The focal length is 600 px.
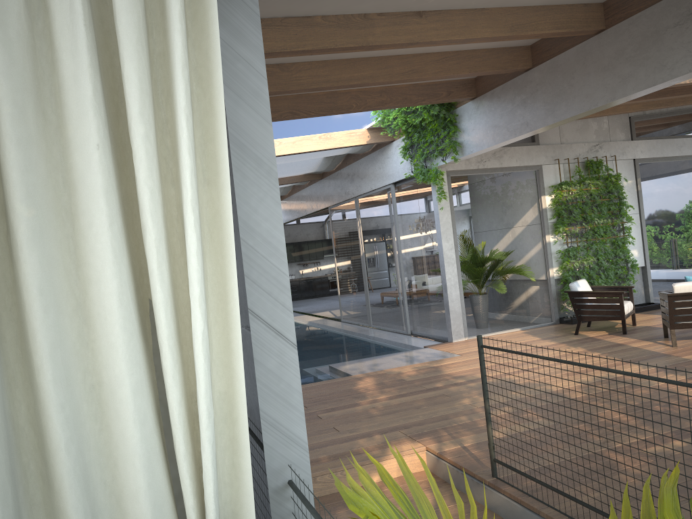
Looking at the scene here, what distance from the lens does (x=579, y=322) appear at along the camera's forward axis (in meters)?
8.64

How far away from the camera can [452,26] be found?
5.23 meters

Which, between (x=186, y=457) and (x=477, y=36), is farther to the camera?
(x=477, y=36)

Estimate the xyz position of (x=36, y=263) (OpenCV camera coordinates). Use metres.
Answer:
(-0.74, 0.01, 1.44)

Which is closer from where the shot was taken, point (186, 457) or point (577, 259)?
point (186, 457)

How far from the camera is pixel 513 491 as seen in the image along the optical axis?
3580 mm

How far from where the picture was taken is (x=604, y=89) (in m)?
5.88

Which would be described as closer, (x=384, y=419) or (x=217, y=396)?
(x=217, y=396)

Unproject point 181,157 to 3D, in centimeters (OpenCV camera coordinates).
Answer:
(-44, -27, 159)

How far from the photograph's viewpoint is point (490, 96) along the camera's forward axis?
7644 mm

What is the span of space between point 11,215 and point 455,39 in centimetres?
458

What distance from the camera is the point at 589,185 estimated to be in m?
10.1

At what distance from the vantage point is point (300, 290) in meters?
23.6

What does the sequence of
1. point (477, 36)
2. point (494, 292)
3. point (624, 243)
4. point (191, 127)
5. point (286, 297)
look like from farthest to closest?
point (624, 243) > point (494, 292) > point (477, 36) > point (286, 297) > point (191, 127)

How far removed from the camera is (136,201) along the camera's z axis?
168 cm

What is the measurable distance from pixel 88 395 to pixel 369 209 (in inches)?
412

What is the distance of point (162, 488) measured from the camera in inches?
62.8

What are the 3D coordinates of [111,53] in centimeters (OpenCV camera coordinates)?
(-64, -56, 164)

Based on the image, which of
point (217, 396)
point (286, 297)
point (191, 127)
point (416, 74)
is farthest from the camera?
point (416, 74)

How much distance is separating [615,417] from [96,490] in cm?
430

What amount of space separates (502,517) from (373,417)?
6.64 feet

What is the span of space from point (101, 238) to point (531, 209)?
918 cm

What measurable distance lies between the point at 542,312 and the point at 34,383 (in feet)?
30.7
